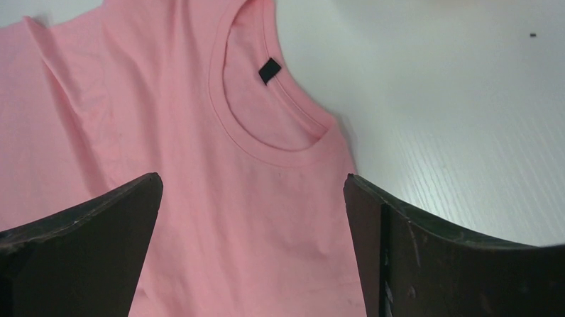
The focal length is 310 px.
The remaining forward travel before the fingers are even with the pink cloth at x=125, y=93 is 19cm.
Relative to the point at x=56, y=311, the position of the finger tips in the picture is higher.
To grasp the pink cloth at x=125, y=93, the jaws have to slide left.
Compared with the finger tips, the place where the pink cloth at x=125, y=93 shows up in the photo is higher.
